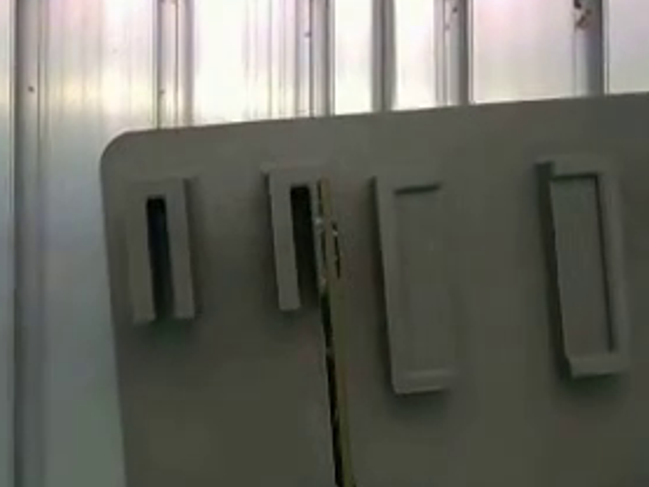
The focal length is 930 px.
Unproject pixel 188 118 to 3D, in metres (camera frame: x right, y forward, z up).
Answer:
(-0.039, 0.261, 0.036)

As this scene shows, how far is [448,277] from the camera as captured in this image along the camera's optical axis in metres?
0.25

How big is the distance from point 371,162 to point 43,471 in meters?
0.12

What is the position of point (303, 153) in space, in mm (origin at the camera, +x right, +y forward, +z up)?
(-6, 253, 25)

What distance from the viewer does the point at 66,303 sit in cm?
25.8

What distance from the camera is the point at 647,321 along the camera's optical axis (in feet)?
0.86

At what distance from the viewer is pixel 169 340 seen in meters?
0.25

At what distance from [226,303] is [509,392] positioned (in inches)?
3.22

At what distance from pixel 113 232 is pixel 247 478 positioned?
7.6 centimetres

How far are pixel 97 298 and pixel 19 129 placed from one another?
2.06 inches

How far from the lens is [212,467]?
254 millimetres

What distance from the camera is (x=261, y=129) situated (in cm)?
25.2

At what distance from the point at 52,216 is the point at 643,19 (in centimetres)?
17.9

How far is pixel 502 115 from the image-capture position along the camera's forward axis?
0.26 meters

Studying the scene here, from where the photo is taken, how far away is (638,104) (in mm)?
262

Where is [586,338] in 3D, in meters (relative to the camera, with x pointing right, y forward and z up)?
(0.071, 0.254, -0.025)

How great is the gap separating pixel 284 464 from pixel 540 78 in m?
0.13

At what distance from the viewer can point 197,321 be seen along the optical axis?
0.25 meters
